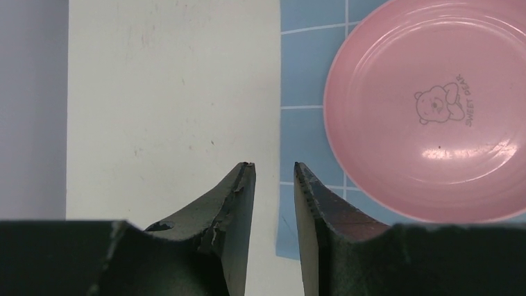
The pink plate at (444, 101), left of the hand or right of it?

Right.

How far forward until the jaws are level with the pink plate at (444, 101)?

11.0 cm.

